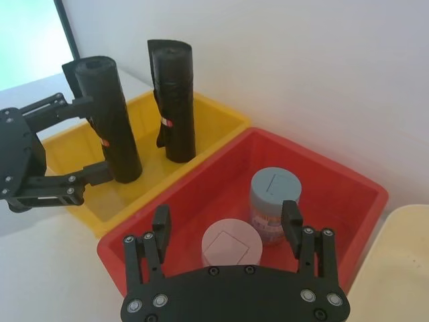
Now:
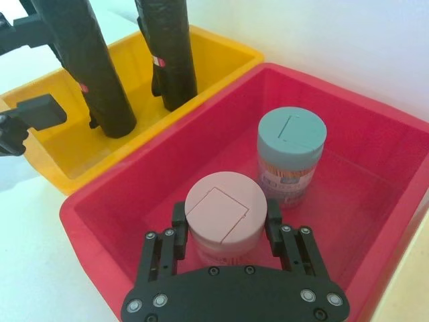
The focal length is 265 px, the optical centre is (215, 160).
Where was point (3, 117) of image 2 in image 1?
[73, 177]
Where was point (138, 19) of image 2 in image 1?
[154, 90]
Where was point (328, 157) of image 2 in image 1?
[303, 203]
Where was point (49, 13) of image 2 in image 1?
[94, 92]
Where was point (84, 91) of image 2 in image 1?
[105, 145]
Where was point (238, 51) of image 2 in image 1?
[231, 116]
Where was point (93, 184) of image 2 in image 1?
[121, 226]
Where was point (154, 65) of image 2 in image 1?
[162, 124]
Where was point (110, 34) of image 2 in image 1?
hidden
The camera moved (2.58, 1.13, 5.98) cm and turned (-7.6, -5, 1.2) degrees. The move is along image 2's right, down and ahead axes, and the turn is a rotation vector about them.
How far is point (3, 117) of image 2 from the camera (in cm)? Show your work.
Match in image 1: (73, 177)
Lens distortion: small
Corrected for the turn = (73, 177) rotated by (7.6, 5, -1.2) degrees = (102, 144)
Disparity in x = 102 - 3 = 99 px
Pixels from centre = 102 - 215 = -113 px
Depth = (focal length × move right - pixels from centre × move ahead) / disparity = (265 × 2.58 - (-113) × 5.98) / 99 = (683.7 - (-675.74)) / 99 = 1359.44 / 99 = 13.7 cm
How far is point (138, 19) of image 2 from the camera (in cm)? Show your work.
Match in image 1: (154, 90)
Lens distortion: small
Corrected for the turn = (154, 90) rotated by (7.6, 5, -1.2) degrees = (174, 53)
Disparity in x = 174 - 138 = 36 px
Pixels from centre = 174 - 215 = -41 px
Depth = (focal length × move right - pixels from centre × move ahead) / disparity = (265 × 2.58 - (-41) × 5.98) / 36 = (683.7 - (-245.18)) / 36 = 928.88 / 36 = 25.8 cm
